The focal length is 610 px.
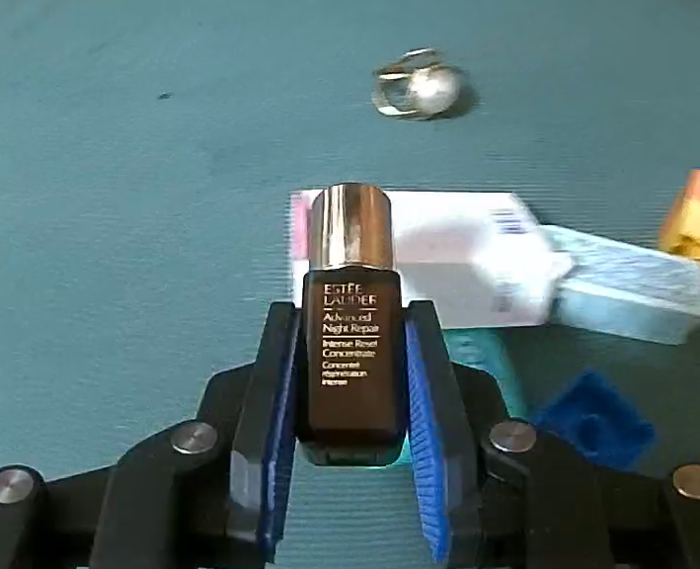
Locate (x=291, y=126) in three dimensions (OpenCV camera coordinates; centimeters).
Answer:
(-2.4, -6.5, 24.6)

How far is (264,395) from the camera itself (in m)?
0.095

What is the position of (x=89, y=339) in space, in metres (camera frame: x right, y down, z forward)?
(-0.085, 0.021, 0.186)

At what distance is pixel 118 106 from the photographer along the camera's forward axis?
0.245 m

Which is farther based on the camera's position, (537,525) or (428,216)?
(428,216)

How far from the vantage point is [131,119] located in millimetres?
242

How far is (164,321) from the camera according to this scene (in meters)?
0.193

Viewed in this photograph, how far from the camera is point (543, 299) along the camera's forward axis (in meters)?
0.178

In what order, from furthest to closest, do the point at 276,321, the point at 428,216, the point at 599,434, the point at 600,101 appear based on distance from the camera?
1. the point at 600,101
2. the point at 428,216
3. the point at 599,434
4. the point at 276,321

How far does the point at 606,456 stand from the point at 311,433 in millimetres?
96

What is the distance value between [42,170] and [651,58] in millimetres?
323

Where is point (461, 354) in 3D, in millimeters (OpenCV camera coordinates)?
(33, 21, 177)

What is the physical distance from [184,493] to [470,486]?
3.8 centimetres

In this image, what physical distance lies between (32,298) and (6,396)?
3.8 cm

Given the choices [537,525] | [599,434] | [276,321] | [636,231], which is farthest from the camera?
[636,231]

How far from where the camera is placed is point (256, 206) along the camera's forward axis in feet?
0.728

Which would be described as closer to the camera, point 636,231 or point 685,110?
point 636,231

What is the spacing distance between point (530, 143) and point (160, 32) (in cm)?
19.1

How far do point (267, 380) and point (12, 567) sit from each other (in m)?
0.051

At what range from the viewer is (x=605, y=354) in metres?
0.198

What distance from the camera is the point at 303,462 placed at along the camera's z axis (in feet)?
0.563

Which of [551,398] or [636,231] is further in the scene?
[636,231]

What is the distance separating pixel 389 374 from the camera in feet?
0.366
